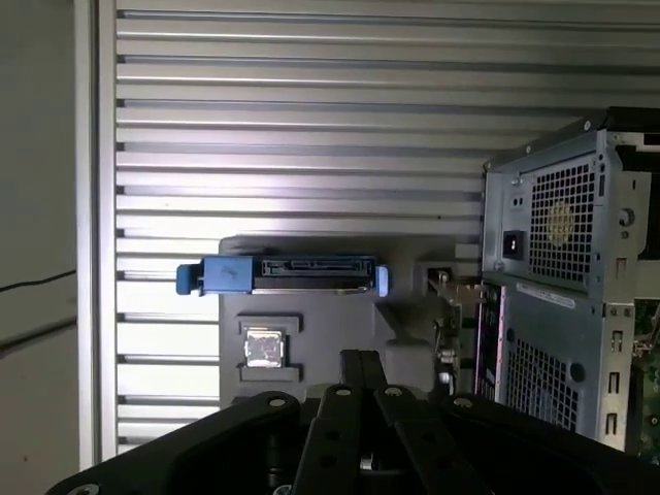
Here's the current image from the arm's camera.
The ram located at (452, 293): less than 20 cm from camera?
No
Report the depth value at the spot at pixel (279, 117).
37.4 cm
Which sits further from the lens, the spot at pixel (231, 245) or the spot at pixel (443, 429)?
The spot at pixel (231, 245)
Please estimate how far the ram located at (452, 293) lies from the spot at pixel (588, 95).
24.1 cm
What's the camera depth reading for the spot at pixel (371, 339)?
37.6 cm
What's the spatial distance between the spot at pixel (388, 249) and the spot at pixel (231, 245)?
14.5 cm
